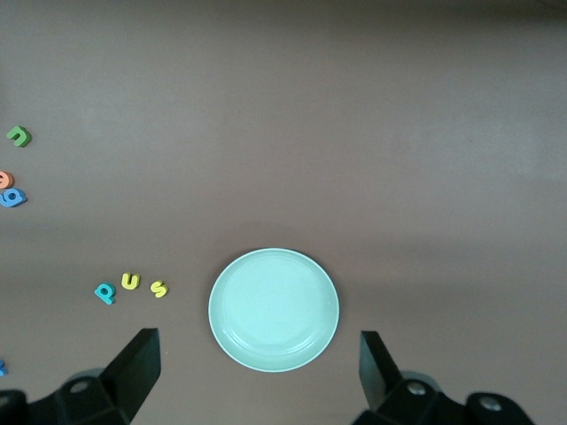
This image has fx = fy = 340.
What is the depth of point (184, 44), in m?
0.492
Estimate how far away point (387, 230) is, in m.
0.531
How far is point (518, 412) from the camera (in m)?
0.094
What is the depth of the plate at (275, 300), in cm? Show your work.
Physical size ≈ 19.8 cm
Edge pixels: (208, 309), (338, 309)
Size in pixels = 338 − 208 = 130 px
Depth = focal length × physical size ÷ size in pixels = 340 × 19.8 ÷ 130 = 51.8 cm
